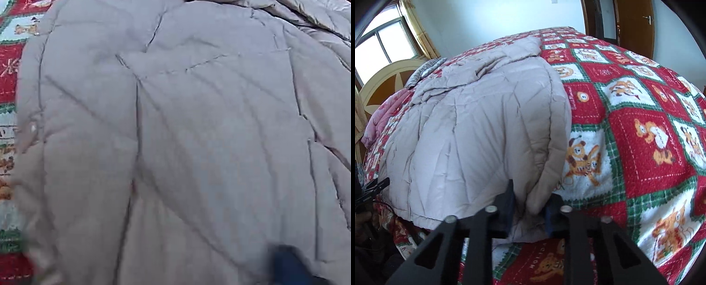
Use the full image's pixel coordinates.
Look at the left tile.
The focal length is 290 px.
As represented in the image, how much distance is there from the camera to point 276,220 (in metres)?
0.111

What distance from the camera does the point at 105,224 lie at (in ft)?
0.301

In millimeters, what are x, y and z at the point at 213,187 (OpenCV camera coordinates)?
(15, 19, 116)

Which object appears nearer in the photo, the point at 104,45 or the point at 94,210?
the point at 94,210

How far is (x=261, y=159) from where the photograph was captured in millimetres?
127

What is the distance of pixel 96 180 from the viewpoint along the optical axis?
101mm

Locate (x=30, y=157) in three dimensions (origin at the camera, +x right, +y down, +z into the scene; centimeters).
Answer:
(-5.4, 0.5, 9.7)

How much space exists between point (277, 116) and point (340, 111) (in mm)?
56

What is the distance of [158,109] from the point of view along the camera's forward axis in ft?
0.444

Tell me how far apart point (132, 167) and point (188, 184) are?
2.4cm

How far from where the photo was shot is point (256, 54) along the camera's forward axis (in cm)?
18.6

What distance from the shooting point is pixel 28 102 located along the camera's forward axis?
0.121 m

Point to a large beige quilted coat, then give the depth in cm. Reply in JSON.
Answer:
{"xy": [217, 129], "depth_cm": 13.3}

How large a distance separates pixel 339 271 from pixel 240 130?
0.081 meters

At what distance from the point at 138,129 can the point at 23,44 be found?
178 mm

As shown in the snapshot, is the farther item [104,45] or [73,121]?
[104,45]

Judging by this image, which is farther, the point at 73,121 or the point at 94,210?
the point at 73,121

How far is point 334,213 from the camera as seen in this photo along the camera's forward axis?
0.118 metres
